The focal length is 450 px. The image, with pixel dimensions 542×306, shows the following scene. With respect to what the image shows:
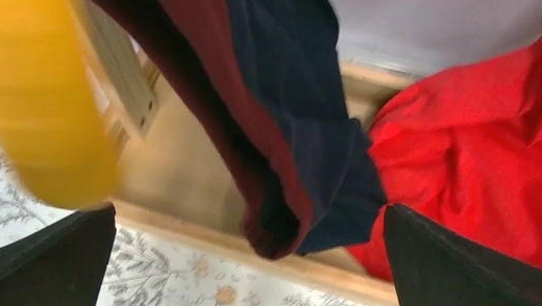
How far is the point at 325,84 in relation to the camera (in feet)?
1.216

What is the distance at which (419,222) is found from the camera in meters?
0.121

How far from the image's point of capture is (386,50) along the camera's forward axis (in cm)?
56.9

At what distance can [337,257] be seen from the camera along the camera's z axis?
44.7cm

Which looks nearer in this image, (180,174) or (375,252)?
(375,252)

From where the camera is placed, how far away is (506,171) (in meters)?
0.424

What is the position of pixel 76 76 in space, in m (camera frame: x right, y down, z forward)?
(-0.022, -0.009, 0.050)

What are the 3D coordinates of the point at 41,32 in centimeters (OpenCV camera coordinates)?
(-2.4, -1.3, 4.6)

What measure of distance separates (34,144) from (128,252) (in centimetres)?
42.8

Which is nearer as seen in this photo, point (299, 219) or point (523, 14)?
point (299, 219)

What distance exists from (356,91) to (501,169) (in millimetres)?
167

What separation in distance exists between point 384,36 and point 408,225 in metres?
0.472

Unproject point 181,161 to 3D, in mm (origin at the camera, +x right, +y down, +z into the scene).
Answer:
(-98, 10, 492)

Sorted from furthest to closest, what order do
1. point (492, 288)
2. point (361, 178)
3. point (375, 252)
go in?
point (375, 252), point (361, 178), point (492, 288)

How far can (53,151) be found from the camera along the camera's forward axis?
2.19 inches

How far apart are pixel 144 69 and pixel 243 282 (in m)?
0.239

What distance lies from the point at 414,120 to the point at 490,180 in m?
0.089

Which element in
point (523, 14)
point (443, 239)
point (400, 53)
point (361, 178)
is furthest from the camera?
point (400, 53)

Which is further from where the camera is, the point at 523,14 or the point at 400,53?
the point at 400,53

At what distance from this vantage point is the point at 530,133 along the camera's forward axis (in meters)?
0.413

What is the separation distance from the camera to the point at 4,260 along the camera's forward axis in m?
0.090

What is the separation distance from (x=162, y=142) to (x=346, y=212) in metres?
0.225

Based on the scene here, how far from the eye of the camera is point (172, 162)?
49.1 centimetres
